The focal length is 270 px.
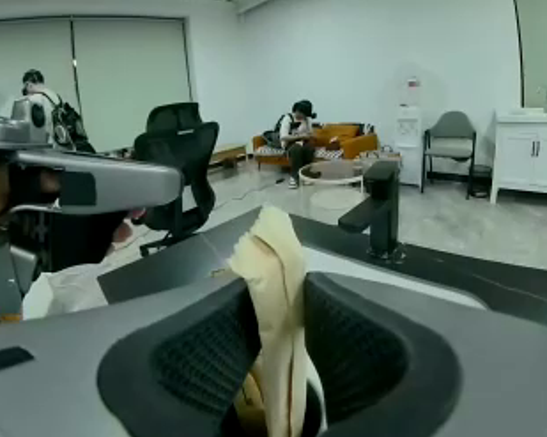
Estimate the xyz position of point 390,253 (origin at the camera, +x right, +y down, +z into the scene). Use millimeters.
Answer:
(230, 77, 524)

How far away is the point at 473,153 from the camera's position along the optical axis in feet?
7.510

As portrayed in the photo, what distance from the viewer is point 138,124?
3826mm

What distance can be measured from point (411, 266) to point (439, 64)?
3.039 m

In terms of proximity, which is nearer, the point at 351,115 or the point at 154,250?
the point at 154,250

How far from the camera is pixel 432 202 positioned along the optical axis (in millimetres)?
2500

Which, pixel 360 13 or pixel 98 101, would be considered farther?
pixel 98 101

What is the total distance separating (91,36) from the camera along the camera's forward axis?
2844 mm

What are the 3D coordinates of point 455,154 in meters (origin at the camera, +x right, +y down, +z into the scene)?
(1.838, -0.547, 2.341)

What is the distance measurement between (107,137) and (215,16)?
9.065 feet

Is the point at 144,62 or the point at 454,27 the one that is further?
the point at 144,62

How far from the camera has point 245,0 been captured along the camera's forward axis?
3654mm

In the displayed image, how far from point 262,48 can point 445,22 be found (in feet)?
9.736

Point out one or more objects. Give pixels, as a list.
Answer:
- tan toothbrush (277, 305)

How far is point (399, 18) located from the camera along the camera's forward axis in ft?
7.913

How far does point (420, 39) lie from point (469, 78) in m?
0.736

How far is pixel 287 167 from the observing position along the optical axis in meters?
4.215

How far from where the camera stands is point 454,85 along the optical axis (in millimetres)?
2381
